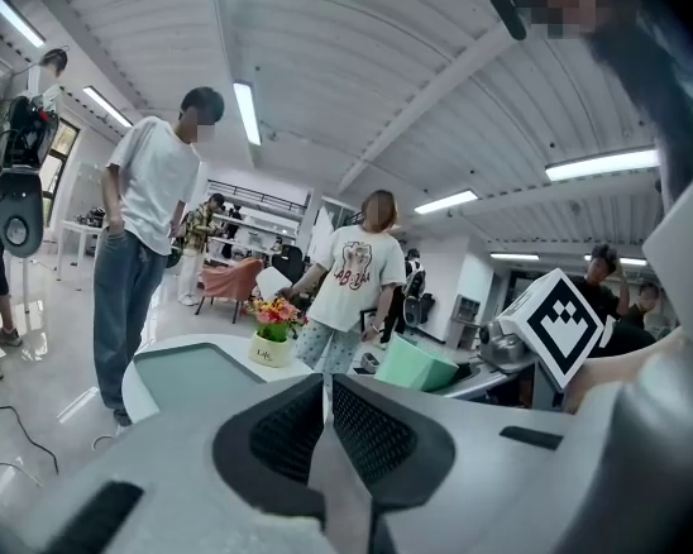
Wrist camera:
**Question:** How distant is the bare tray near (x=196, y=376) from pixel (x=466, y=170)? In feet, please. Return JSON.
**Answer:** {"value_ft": 11}

